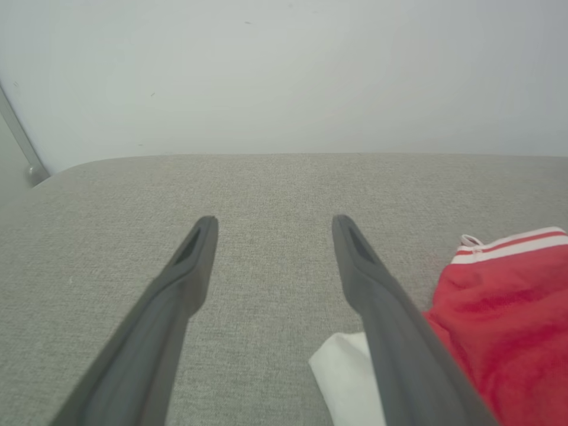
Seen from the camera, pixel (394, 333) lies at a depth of 2.5 inches.
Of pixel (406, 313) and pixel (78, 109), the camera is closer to pixel (406, 313).
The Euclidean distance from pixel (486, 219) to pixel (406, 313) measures 10.4 inches.
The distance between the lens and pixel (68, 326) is 8.0 inches.
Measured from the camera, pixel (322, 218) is 11.1 inches away.
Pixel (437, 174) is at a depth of 13.8 inches.
